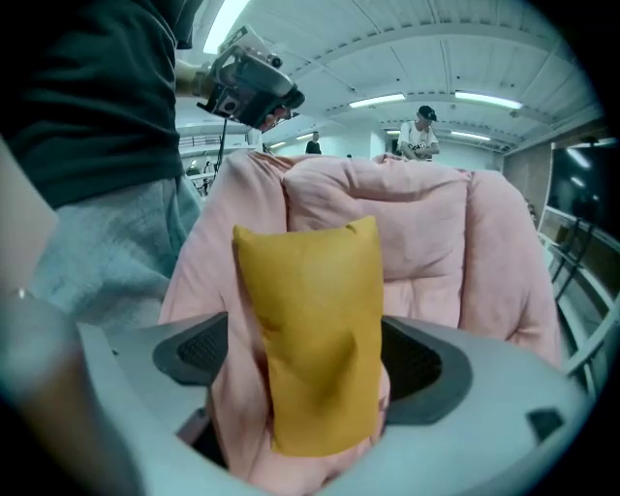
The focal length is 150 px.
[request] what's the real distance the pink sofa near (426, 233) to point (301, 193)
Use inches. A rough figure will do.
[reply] around 9 in
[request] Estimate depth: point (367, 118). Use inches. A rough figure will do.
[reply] around 142 in
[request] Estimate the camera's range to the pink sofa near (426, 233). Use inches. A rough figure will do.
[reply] around 8 in
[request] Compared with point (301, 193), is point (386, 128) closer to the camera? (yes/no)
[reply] no
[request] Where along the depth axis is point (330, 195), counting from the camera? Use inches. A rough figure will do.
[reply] around 9 in
